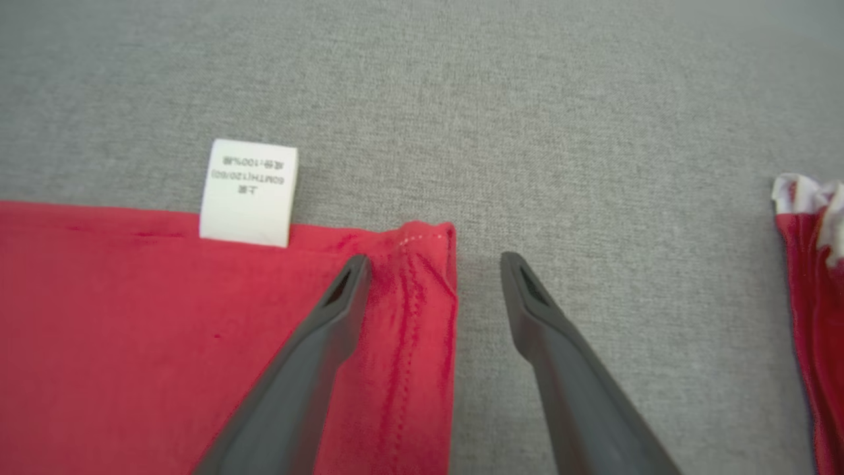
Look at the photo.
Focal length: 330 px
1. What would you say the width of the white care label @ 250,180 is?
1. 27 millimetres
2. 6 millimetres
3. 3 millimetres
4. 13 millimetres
1
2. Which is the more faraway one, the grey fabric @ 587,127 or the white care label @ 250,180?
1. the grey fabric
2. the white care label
1
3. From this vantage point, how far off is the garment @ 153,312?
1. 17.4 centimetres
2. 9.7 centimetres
2
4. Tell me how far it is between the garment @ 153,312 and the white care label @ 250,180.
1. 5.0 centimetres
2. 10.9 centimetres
1
